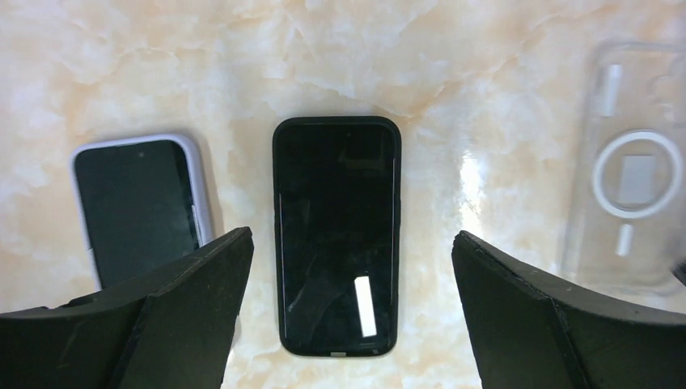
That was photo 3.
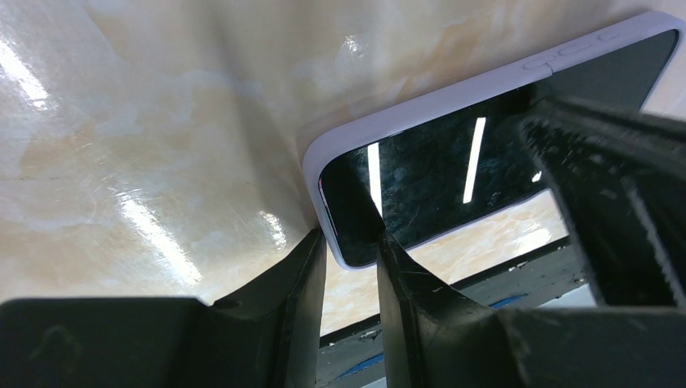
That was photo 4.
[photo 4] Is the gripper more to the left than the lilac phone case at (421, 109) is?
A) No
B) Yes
B)
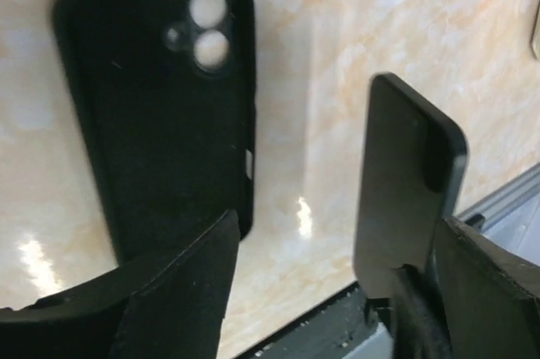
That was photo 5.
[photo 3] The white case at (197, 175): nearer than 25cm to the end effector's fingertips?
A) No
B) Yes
B)
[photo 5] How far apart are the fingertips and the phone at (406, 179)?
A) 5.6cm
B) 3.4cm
A)
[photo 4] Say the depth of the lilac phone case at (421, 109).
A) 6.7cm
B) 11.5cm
B)
